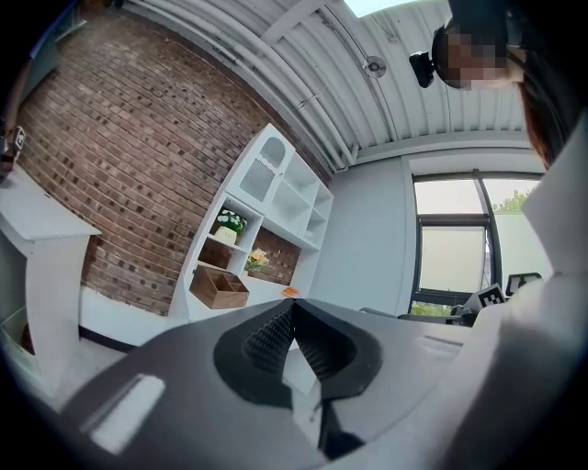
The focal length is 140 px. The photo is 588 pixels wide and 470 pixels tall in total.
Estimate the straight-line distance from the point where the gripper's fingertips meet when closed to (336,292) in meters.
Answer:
1.402

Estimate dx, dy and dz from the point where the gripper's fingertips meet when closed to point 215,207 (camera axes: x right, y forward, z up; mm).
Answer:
(-425, 568, 177)

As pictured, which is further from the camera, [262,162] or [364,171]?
[364,171]

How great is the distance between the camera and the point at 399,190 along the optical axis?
134.8 cm

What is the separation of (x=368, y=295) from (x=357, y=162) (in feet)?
5.930

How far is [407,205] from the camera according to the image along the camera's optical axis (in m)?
1.223

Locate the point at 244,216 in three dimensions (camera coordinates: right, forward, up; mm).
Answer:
(-346, 947, 106)

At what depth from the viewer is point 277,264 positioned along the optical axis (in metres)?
1.382

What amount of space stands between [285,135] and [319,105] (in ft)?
1.666

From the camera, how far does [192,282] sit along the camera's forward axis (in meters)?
0.470

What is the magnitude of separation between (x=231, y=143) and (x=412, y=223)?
182.9cm

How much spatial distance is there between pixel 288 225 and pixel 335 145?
4.641 feet

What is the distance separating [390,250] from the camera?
3.851 ft

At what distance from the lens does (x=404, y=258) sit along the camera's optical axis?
1054mm

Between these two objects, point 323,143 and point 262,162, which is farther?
point 323,143

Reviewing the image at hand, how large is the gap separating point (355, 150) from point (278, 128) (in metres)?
1.129

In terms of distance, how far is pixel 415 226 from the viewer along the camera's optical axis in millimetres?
1093

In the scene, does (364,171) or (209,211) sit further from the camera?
(364,171)

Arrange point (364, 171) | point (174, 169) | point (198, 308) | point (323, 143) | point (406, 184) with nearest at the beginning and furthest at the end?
point (198, 308) → point (174, 169) → point (406, 184) → point (323, 143) → point (364, 171)

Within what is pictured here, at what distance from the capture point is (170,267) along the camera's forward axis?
2.382 feet

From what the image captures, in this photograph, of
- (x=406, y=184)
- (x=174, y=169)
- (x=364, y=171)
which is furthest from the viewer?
(x=364, y=171)

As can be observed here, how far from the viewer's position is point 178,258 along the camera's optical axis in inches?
30.30

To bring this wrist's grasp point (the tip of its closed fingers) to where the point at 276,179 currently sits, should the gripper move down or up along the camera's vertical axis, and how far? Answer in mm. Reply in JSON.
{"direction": "up", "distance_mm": 420}

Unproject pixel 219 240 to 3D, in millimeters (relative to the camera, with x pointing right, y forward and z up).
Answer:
(-402, 695, -54)

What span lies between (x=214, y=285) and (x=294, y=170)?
118.4 centimetres

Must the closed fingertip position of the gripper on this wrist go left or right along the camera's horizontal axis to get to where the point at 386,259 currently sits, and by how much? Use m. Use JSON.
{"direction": "right", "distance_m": 0.870}

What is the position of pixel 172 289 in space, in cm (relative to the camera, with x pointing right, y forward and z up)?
(-82.3, 72.0, -39.9)
